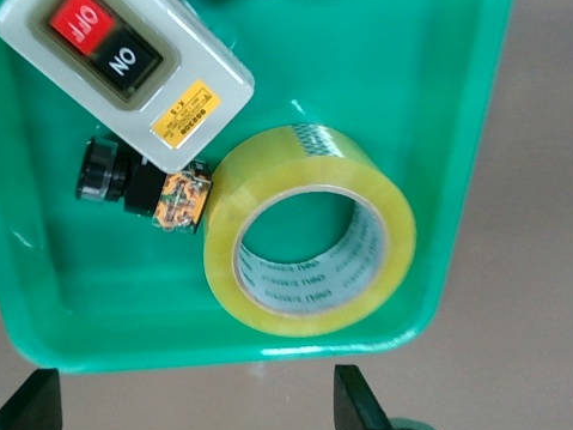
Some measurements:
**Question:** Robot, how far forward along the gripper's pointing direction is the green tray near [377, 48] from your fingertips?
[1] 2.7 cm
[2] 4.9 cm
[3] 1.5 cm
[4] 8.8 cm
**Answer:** 4

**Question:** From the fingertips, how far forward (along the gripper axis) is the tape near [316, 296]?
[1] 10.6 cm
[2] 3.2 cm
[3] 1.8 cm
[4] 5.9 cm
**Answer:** 1

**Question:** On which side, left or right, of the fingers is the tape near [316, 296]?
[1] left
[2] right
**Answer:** 2

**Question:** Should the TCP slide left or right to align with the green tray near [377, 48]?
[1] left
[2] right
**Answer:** 2

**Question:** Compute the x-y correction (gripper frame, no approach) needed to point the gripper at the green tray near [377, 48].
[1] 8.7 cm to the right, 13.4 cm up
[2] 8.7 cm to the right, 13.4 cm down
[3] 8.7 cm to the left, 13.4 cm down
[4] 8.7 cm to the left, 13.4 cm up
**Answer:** 1

